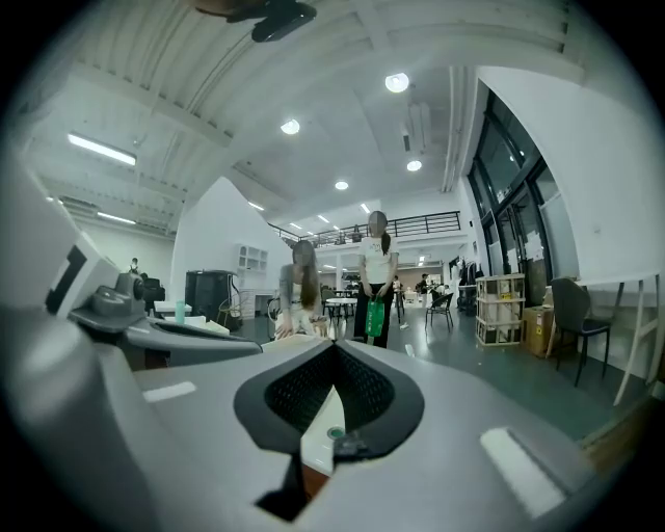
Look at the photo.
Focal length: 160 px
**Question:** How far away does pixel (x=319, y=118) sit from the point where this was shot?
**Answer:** Estimated at 341.8cm.

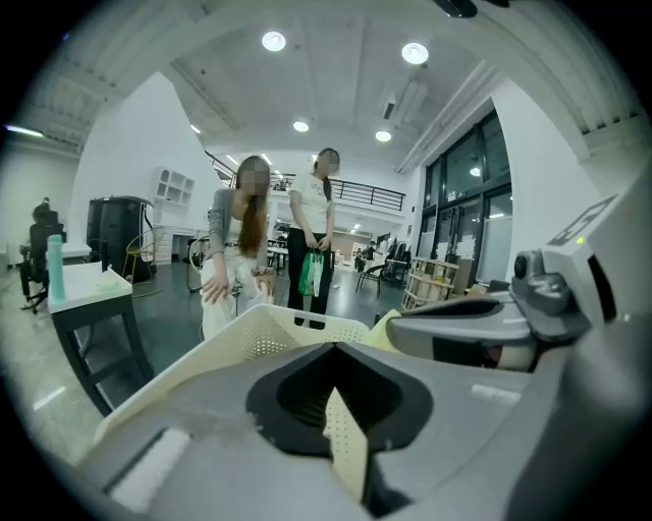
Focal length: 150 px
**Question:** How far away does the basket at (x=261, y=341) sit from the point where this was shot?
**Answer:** Estimated at 32.0cm.

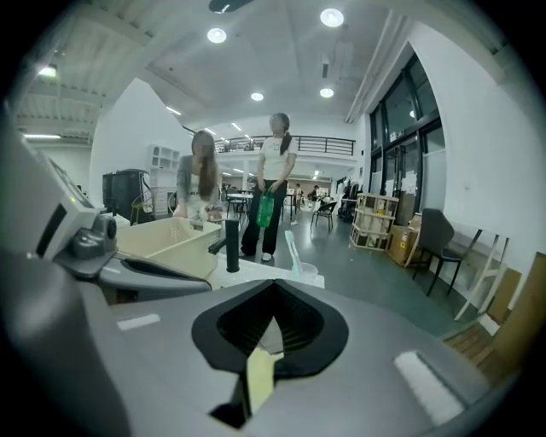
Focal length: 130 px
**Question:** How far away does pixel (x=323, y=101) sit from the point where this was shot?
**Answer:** Estimated at 393.3cm.

